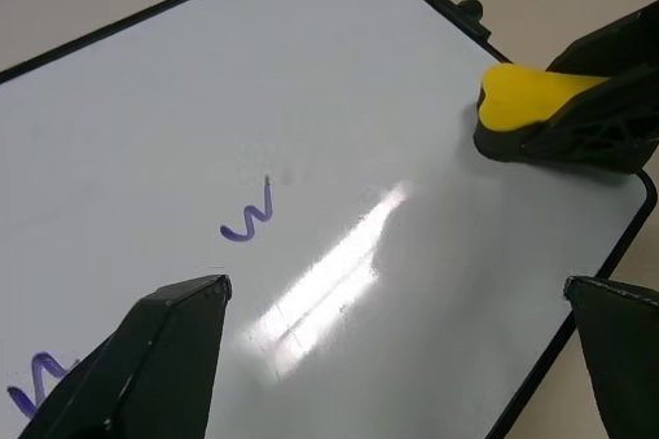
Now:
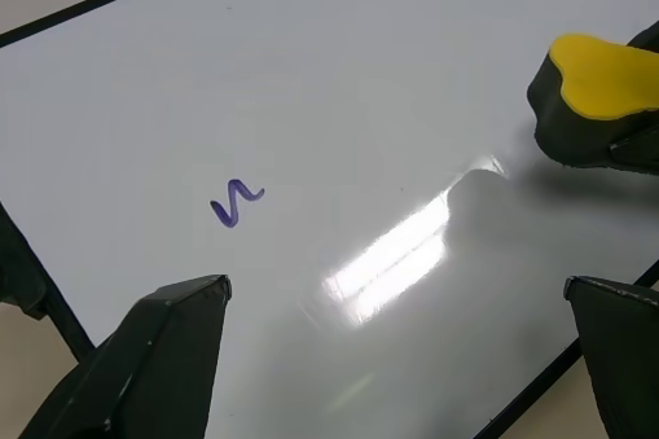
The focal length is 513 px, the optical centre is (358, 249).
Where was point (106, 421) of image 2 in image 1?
on the gripper
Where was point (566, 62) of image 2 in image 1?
moved
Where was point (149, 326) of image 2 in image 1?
on the gripper
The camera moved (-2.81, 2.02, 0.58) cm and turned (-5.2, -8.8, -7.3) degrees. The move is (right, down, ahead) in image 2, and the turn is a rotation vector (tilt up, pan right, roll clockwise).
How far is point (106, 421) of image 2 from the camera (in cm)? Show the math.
Match in image 1: it moves with the camera, so can't triangulate
Estimated depth ≈ 5.8 cm
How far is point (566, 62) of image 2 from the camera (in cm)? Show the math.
Match in image 1: it moved, so can't triangulate
Estimated depth ≈ 14.1 cm
